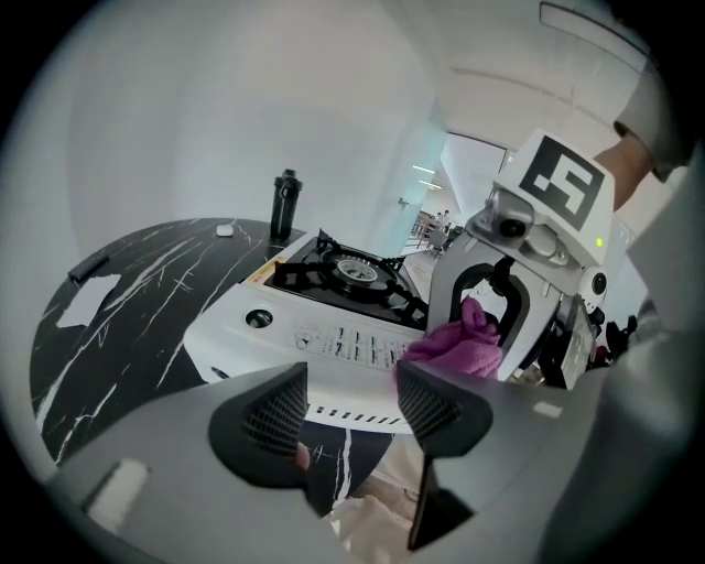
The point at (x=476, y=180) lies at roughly 2329 millimeters from the camera.
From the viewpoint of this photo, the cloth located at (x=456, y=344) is 100 millimeters away.
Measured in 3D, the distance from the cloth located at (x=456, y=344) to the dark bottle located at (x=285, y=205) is 542 millimeters.
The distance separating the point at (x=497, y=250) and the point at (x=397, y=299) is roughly 143 millimeters.
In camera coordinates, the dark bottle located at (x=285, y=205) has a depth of 470 millimeters.
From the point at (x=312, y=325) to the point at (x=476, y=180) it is 3706 millimeters.
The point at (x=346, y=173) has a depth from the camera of 1142 millimeters.
